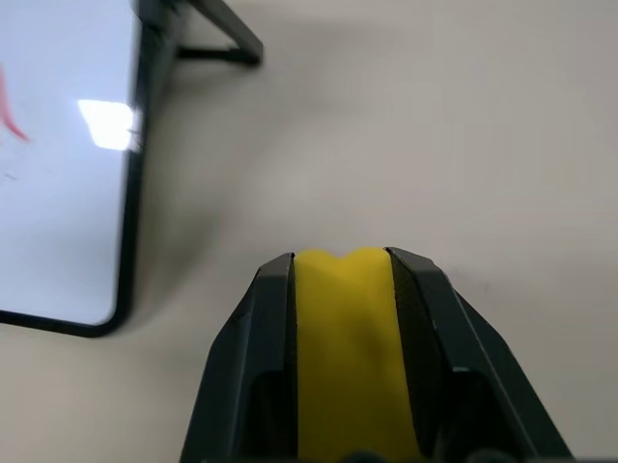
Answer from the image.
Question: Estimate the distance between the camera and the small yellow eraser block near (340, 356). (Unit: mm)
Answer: 86

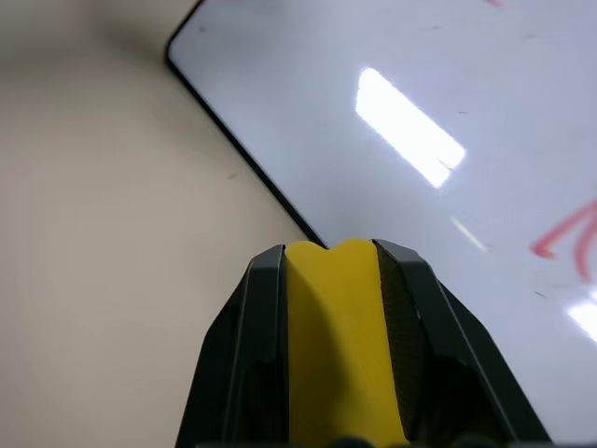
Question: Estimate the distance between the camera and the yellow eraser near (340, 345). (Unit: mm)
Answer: 83

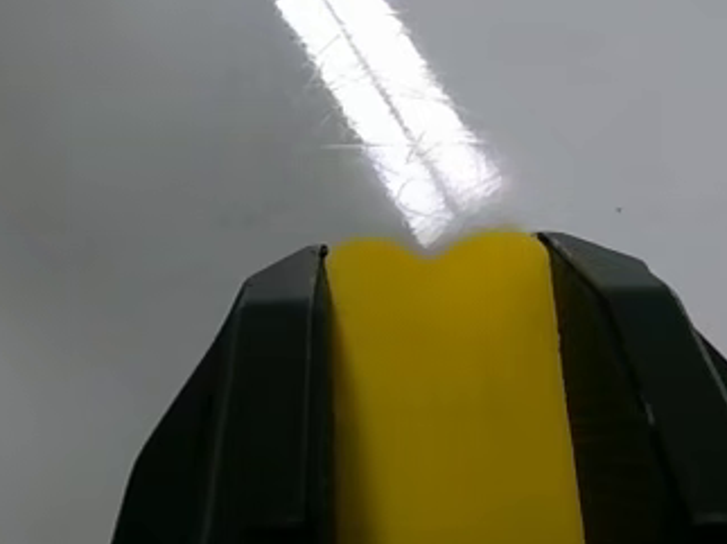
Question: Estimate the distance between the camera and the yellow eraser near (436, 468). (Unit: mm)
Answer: 87

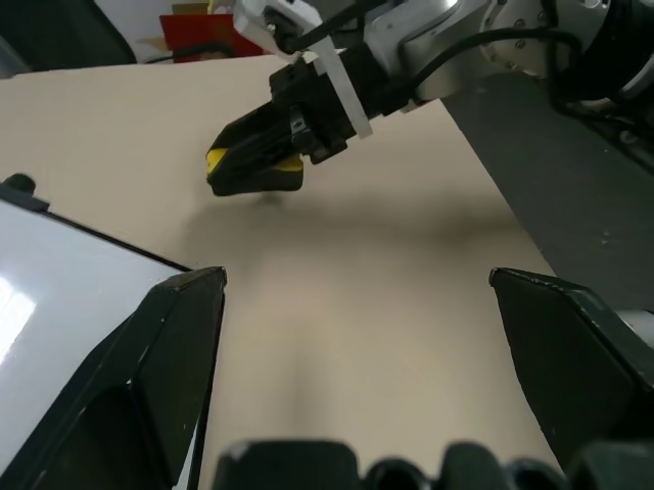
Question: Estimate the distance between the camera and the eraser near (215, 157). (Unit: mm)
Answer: 279

